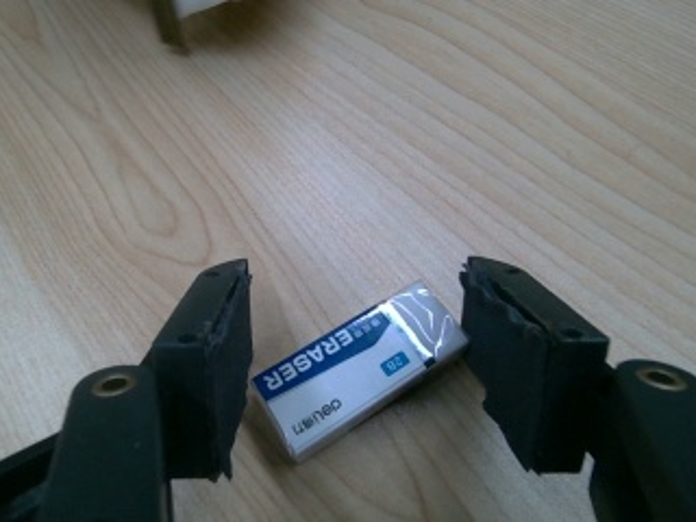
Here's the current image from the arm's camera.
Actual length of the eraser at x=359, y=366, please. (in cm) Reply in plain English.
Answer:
Lengthwise, the eraser at x=359, y=366 comes in at around 4 centimeters.
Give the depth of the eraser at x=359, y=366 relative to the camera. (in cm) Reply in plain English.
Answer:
Along the camera's viewing axis, the eraser at x=359, y=366 is 9 centimeters out.
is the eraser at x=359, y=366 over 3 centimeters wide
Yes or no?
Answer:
No.
